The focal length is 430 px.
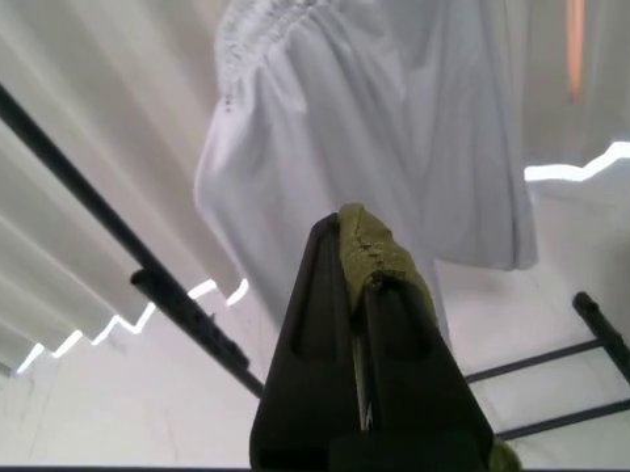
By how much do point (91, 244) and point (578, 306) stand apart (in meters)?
1.364

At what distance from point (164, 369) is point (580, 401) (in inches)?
44.91

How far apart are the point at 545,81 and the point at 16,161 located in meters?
1.385

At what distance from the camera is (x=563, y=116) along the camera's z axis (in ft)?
3.900

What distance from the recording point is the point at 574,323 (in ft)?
3.425

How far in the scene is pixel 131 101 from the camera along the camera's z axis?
1012mm

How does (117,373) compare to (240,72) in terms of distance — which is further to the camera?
(117,373)

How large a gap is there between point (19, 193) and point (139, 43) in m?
0.558

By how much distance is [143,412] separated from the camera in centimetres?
126.5

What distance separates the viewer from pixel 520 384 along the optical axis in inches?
39.06

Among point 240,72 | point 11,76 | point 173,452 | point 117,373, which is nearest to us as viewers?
point 240,72

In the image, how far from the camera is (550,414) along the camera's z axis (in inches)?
36.73

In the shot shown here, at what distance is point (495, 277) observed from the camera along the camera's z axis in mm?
1189

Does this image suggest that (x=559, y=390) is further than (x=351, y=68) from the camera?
Yes

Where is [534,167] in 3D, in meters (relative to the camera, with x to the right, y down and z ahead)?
(0.669, -0.210, 1.303)

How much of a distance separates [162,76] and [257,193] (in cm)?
81.1

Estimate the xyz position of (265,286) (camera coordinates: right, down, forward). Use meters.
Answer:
(-0.041, 0.042, 0.356)

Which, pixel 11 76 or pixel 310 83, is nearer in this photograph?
pixel 310 83

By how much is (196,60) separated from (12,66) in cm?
39.7

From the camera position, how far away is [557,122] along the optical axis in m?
1.201

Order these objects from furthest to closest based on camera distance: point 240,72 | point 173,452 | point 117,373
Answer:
point 117,373, point 173,452, point 240,72

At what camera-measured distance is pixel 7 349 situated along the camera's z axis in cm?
150.2

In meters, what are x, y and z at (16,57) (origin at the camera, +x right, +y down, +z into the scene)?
(-0.646, -0.388, 0.897)
